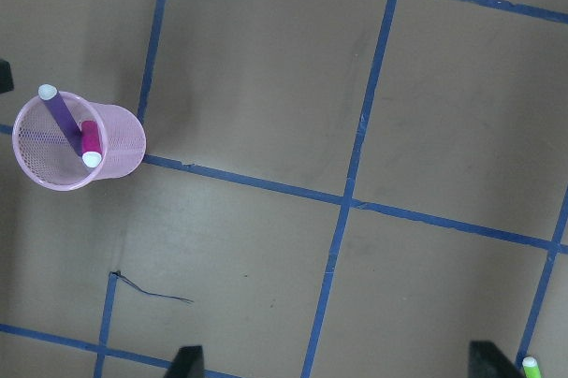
Still short of the purple pen after the jaws advance 20 inches straight ahead? (yes/no)

No

To point my fingers straight at the purple pen, up or down in my image?

up

Should the TCP slide left or right to align with the purple pen?

left

